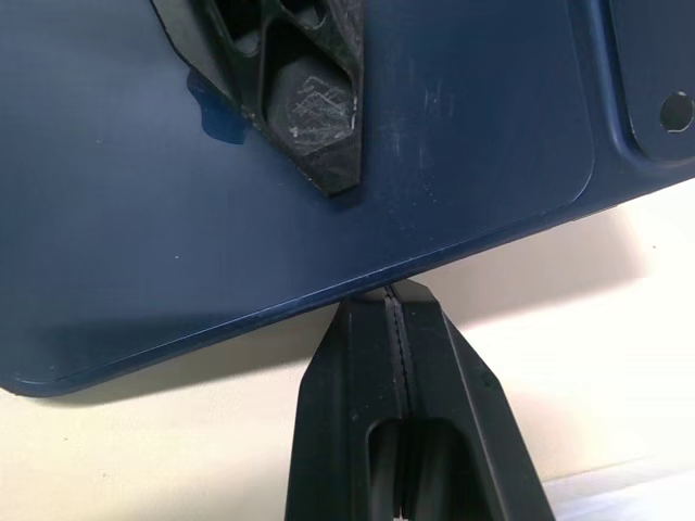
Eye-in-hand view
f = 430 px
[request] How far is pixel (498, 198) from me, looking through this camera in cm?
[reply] 7.8
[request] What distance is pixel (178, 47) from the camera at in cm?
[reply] 6.9
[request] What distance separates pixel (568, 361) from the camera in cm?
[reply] 10.9
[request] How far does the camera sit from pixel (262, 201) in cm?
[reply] 8.2
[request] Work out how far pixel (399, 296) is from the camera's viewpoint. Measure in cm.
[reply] 7.6
